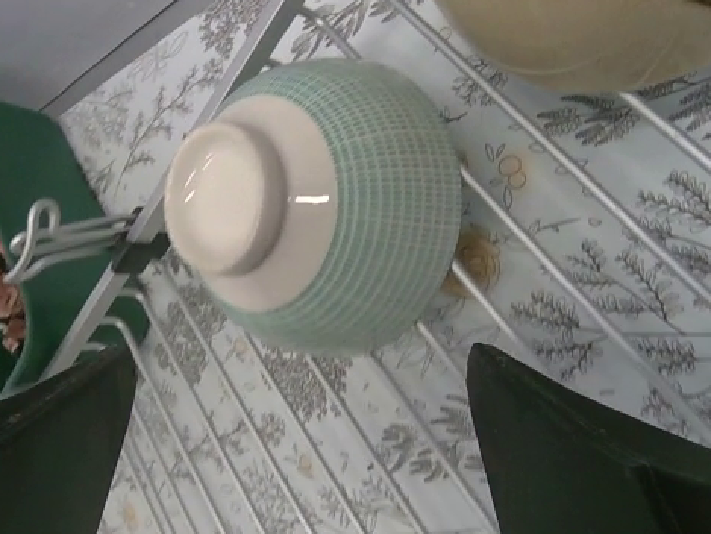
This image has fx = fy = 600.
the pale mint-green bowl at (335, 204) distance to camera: 18 cm
